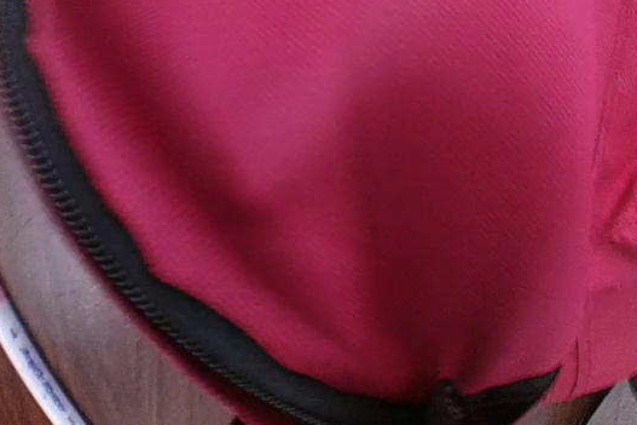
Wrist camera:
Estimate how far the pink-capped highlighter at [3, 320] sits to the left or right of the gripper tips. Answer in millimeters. 144 millimeters left
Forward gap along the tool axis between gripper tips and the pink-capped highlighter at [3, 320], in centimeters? about 2.3 centimeters
